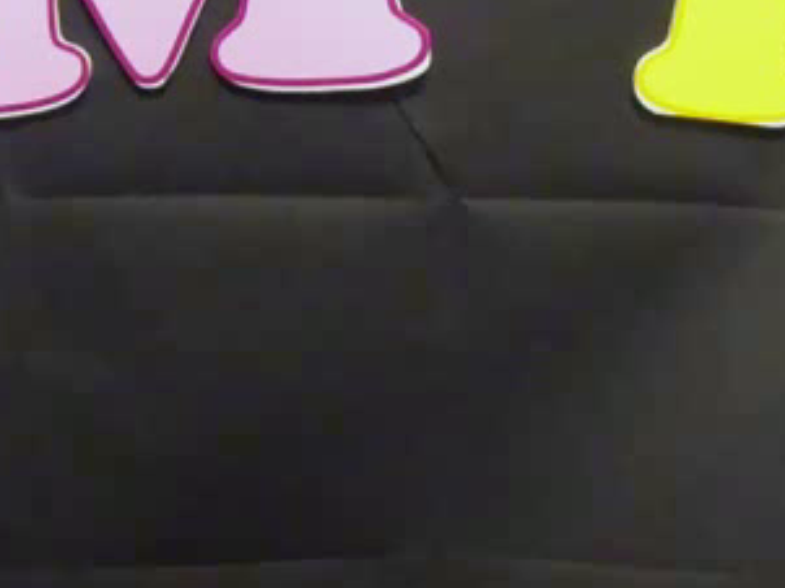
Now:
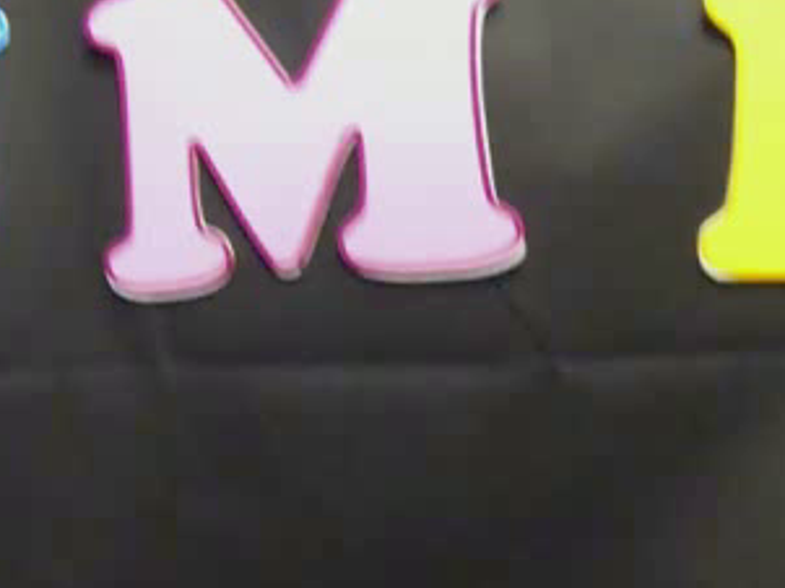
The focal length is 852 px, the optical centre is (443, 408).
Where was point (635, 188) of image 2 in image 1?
[563, 4]
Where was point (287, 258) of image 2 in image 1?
[150, 68]
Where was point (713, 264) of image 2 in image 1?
[649, 97]
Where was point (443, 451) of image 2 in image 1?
[322, 303]
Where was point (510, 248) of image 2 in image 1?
[413, 62]
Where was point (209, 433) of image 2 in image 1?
[54, 280]
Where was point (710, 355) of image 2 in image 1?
[641, 203]
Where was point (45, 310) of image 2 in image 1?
out of view
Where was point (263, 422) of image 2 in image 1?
[116, 267]
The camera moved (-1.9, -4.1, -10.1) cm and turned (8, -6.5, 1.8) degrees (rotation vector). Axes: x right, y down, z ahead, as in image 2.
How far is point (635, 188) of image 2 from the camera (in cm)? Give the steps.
Same point in image 1: (563, 4)
Lens distortion: too large to triangulate
Depth by eye ≈ 65.9 cm
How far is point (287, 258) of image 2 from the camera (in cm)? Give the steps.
Same point in image 1: (150, 68)
Lens distortion: too large to triangulate
Depth by eye ≈ 67.5 cm
